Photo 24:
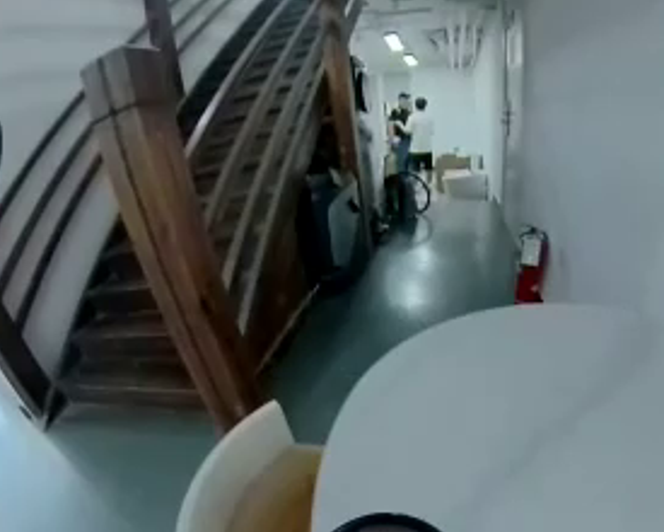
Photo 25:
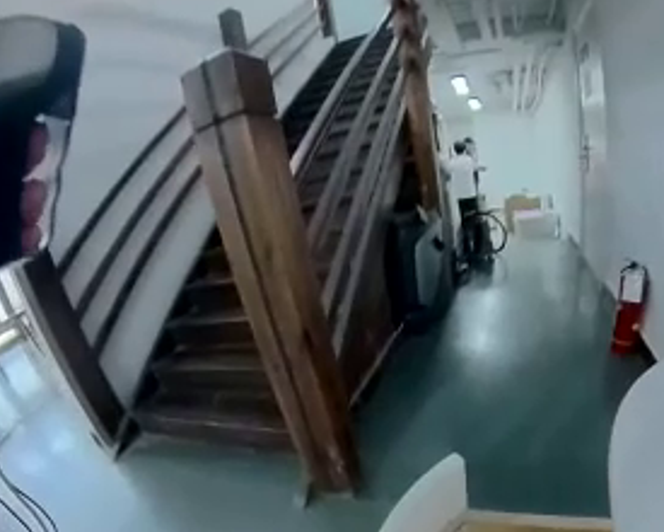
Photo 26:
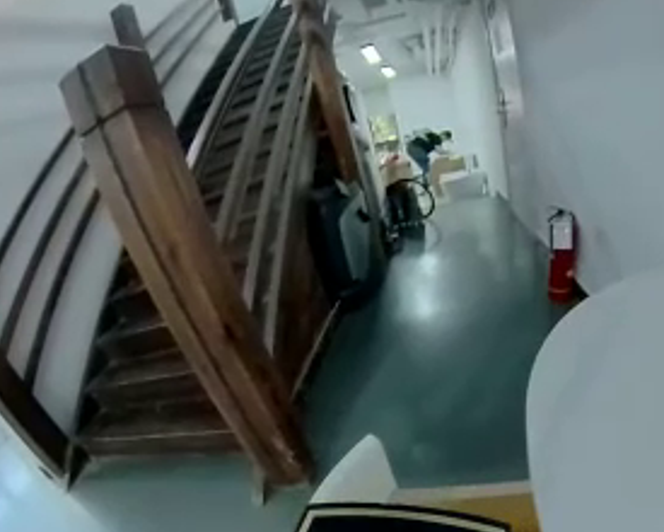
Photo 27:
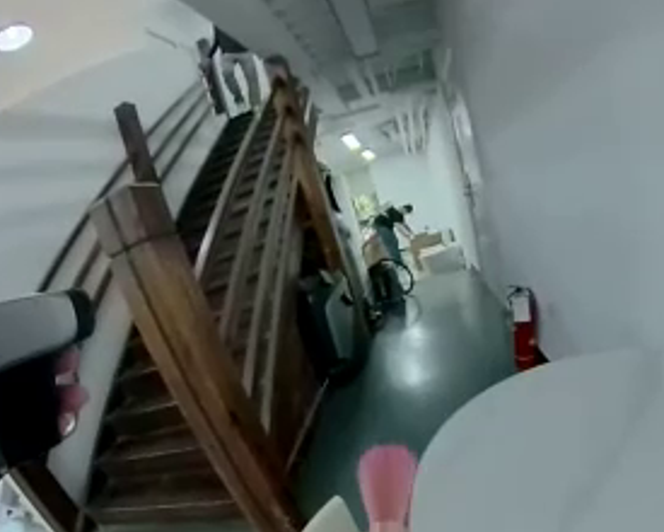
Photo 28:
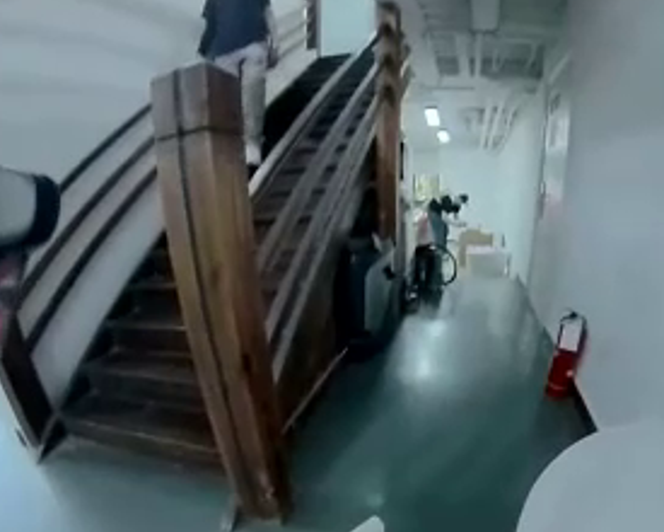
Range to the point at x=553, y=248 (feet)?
8.2 feet
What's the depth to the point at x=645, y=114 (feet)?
3.7 feet
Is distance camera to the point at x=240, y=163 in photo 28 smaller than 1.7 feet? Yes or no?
no
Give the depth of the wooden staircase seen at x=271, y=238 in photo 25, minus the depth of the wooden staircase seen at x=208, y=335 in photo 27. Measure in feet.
-0.5 feet
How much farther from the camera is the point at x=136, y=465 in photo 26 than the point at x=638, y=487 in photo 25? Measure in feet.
4.2 feet
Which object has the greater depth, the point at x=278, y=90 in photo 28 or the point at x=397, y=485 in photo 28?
the point at x=278, y=90 in photo 28
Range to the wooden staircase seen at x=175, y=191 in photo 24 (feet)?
3.2 feet
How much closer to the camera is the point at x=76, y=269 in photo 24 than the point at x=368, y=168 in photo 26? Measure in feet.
3.2 feet
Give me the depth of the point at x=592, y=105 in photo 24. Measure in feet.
3.7 feet
